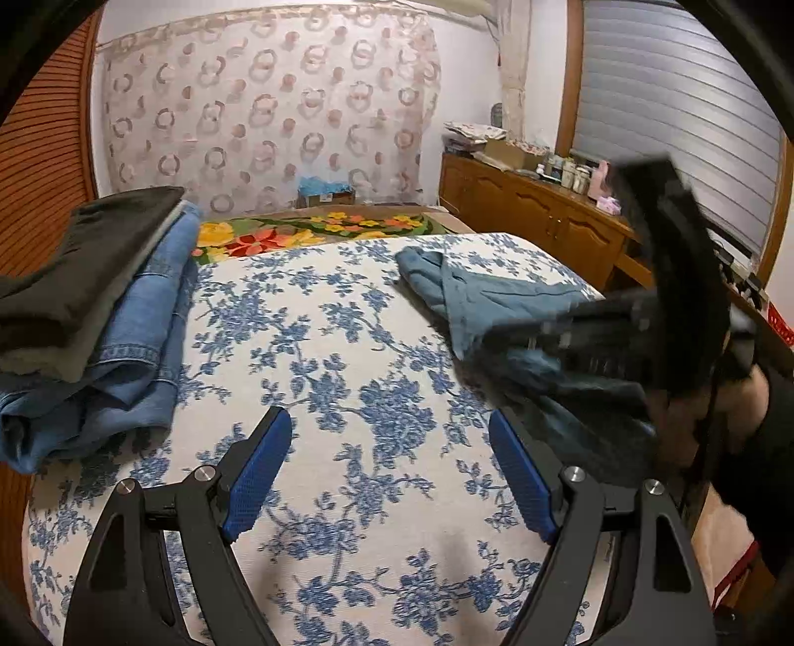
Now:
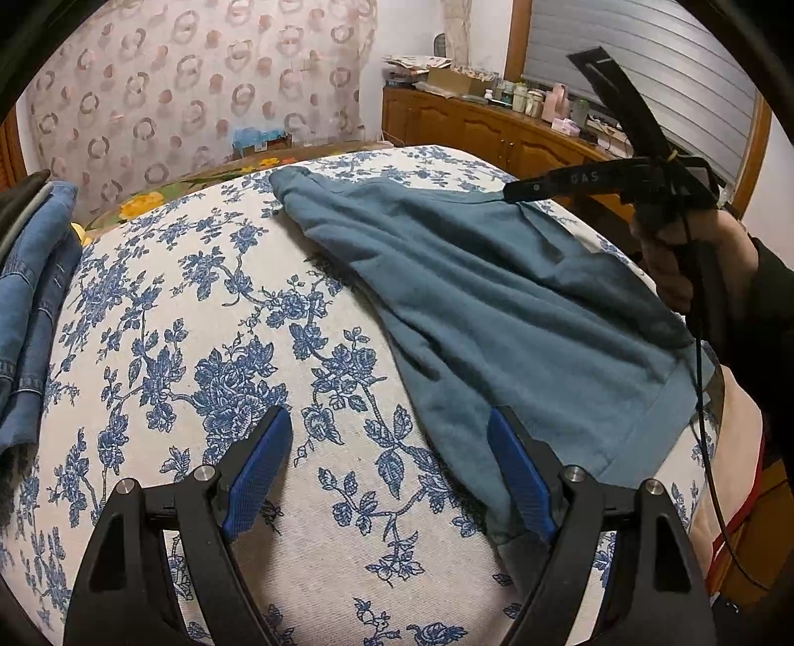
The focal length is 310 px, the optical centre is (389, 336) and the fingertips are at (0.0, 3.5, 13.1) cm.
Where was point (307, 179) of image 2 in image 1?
[427, 262]
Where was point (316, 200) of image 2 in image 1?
[439, 282]
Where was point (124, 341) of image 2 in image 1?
[280, 361]
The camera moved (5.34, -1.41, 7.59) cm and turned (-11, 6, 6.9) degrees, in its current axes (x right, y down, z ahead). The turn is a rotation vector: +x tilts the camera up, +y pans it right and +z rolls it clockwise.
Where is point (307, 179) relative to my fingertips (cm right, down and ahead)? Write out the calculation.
In image 1: (427, 262)
Lens distortion: too large to triangulate
Depth ≈ 21.0 cm
Right of the camera ≈ -6.3 cm
Down from the camera ≈ -12.0 cm
Offset = (right, down, depth) - fingertips = (-6.3, -12.0, 21.0) - (0.0, 3.5, 13.1) = (-6.3, -15.5, 7.9) cm
Between the fingers? no
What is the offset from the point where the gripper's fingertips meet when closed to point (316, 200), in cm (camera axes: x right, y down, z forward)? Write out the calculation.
In image 1: (439, 282)
Lens distortion: too large to triangulate
Depth ≈ 19.6 cm
Right of the camera ≈ -5.1 cm
Down from the camera ≈ -9.4 cm
Offset = (right, down, depth) - fingertips = (-5.1, -9.4, 19.6) - (0.0, 3.5, 13.1) = (-5.1, -12.9, 6.5) cm
Between the fingers? no
